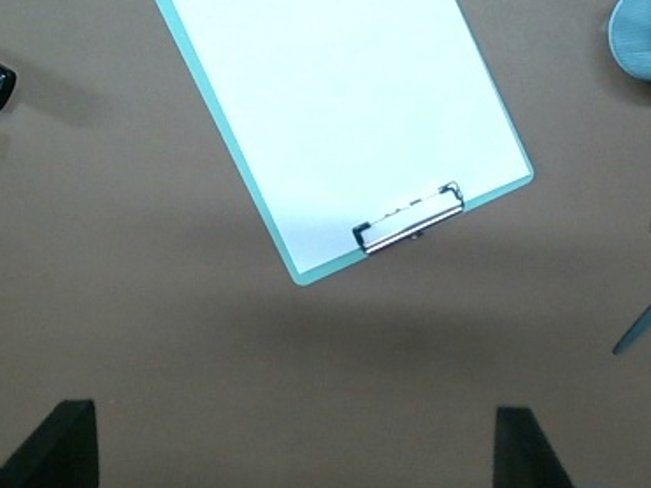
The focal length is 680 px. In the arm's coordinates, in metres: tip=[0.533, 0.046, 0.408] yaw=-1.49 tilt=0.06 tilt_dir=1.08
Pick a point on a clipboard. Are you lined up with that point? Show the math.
Clipboard: at (309, 6)
Where the gripper would land: (354, 206)
Gap right in the picture ≈ -0.035 m
Gap up in the picture ≈ 0.165 m
Picture right, in the arm's axes = (cos(yaw), sin(yaw)) = (cos(-1.49), sin(-1.49)) = (0.081, -0.997)
Picture up, in the arm's axes = (-sin(yaw), cos(yaw)) = (0.997, 0.081)
Move = gap right × picture right + gap up × picture up = -0.035 × (0.081, -0.997) + 0.165 × (0.997, 0.081) = (0.162, 0.048) m
Goal = tip + move = (0.533, 0.046) + (0.162, 0.048) = (0.695, 0.094) m
Length of the move = √(0.162² + 0.048²) = 0.169 m
Lined up (within 0.02 m)? 0.169 ≥ 0.02, so no
